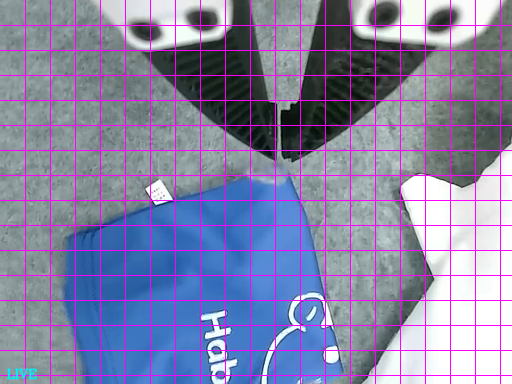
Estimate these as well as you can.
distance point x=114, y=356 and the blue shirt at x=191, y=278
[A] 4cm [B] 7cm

[B]

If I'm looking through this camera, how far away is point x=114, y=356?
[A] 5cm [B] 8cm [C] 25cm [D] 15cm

[C]

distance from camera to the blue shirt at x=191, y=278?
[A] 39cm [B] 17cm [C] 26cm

[C]

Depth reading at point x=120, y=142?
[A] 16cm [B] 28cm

[B]

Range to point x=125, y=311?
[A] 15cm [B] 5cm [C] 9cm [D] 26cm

[D]

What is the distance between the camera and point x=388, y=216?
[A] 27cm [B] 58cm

[A]

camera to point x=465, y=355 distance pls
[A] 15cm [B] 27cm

[B]

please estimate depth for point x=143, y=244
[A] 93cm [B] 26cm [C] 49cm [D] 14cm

[B]

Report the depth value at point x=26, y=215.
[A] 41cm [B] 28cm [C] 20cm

[B]

